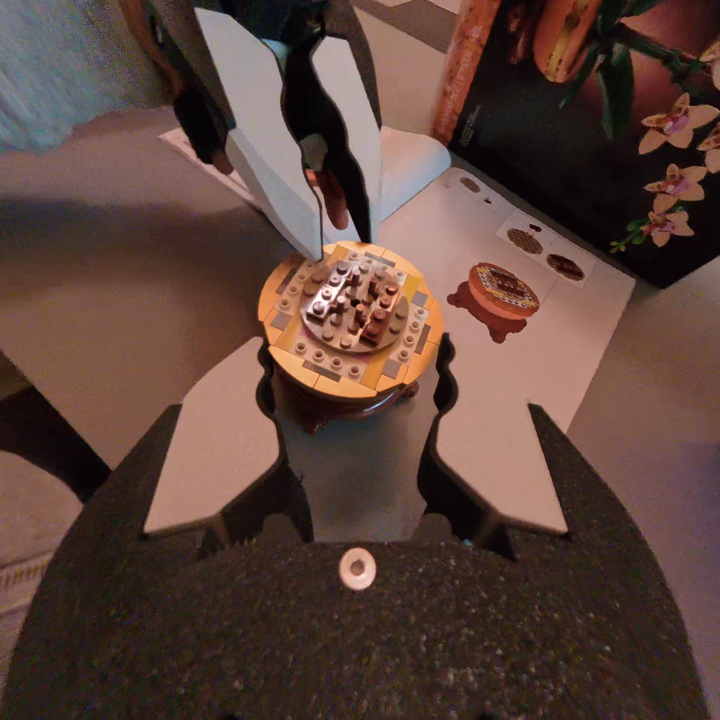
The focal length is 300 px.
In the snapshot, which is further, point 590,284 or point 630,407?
point 590,284

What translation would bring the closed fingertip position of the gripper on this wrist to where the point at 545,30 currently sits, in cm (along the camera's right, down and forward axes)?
(13.2, -22.0, 6.8)

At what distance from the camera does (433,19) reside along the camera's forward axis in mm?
447

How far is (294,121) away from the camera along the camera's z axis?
15.7 cm

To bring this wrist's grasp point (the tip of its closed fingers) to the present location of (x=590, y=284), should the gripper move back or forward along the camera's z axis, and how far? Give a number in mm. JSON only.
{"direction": "forward", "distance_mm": 110}

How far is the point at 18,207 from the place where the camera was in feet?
0.69

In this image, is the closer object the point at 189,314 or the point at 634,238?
the point at 189,314

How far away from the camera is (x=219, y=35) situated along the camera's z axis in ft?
0.36

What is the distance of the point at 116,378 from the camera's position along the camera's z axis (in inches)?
6.74

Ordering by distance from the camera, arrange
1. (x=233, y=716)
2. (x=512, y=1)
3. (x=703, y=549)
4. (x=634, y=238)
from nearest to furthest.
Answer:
1. (x=233, y=716)
2. (x=703, y=549)
3. (x=512, y=1)
4. (x=634, y=238)

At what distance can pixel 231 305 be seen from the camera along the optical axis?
0.20 meters

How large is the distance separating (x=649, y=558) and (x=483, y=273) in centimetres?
22.1

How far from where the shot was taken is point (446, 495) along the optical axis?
0.07 metres

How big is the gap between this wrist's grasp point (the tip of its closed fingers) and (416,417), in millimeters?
71

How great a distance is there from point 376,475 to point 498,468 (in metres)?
0.11

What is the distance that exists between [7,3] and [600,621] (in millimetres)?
283

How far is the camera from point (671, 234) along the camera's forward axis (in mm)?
233

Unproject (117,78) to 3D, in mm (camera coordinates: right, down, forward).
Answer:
(-130, -151, 162)

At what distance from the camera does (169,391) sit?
0.565 feet

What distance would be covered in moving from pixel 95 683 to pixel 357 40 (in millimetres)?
226

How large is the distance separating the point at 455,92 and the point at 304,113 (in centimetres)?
20.6

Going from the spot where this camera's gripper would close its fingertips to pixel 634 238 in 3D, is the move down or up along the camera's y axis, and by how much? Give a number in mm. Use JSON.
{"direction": "up", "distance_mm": 91}

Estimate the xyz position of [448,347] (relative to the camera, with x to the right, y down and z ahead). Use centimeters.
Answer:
(3.4, -0.5, 11.7)

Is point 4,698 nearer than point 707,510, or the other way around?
point 4,698

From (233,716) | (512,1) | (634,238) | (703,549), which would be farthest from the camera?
(634,238)

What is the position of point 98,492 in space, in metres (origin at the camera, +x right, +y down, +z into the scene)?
(-0.056, 0.028, 0.064)
